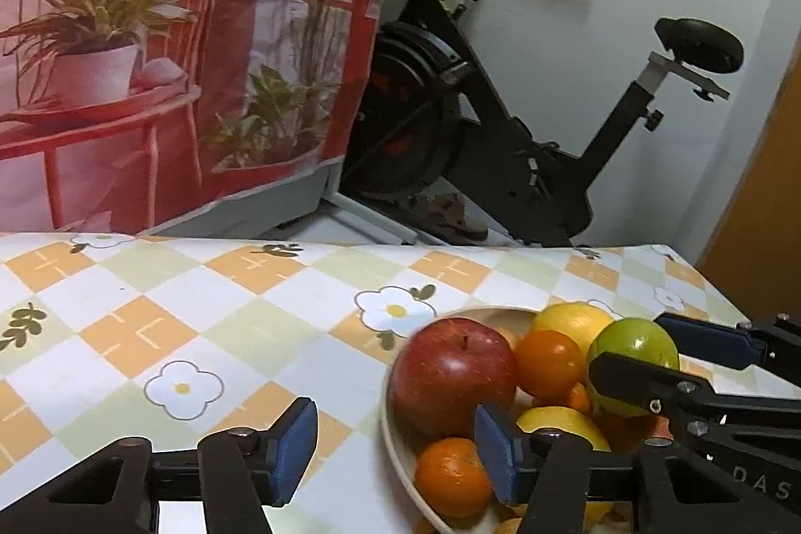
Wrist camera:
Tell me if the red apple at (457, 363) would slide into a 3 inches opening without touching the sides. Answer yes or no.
Yes.
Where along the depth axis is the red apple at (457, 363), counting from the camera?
8.7 inches.
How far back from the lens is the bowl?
9.0 inches.
